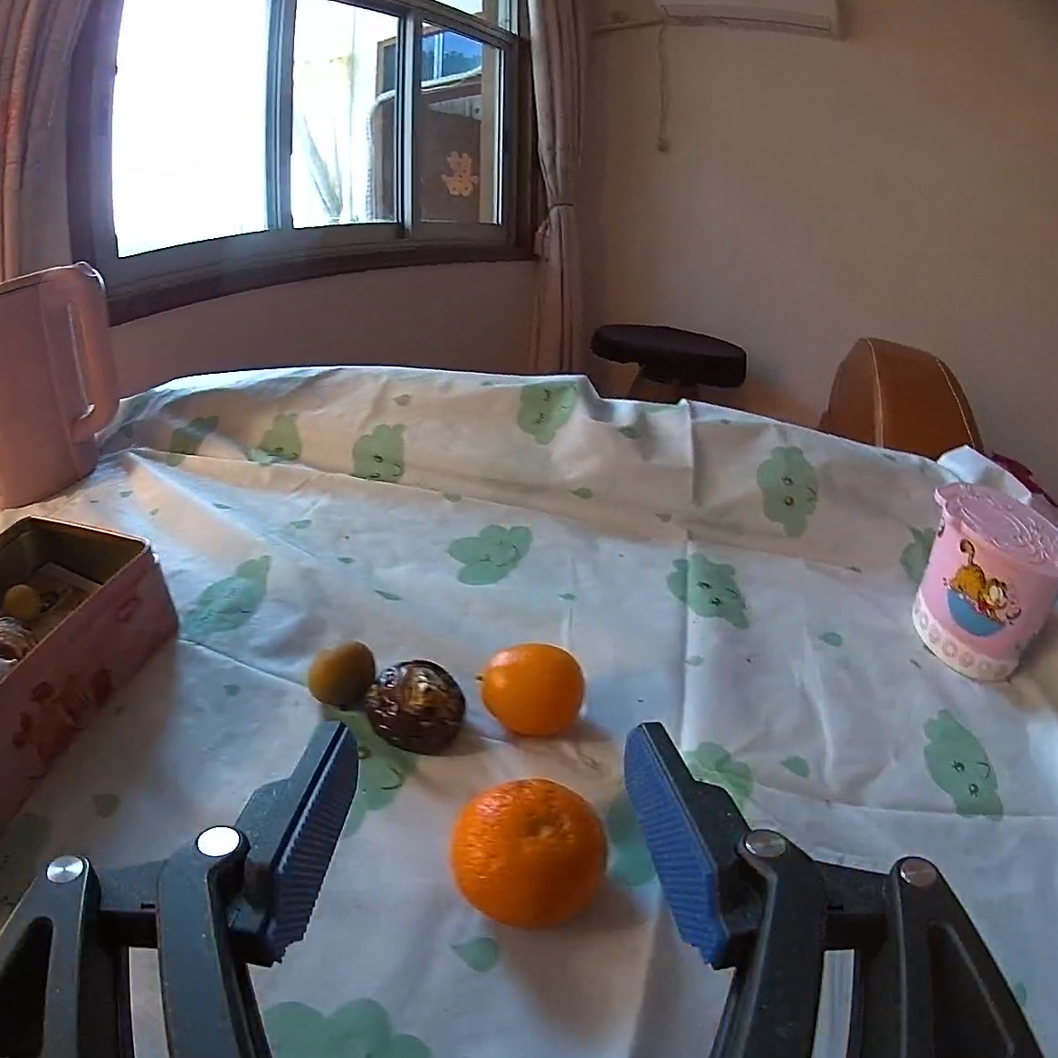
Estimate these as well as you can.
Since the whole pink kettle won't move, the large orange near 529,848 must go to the left in the image to meet it.
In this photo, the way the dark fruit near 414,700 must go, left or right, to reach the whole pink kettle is left.
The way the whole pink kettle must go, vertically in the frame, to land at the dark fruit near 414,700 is down.
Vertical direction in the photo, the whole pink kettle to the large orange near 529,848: down.
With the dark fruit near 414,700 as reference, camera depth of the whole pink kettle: farther.
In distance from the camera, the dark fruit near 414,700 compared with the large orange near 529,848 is farther.
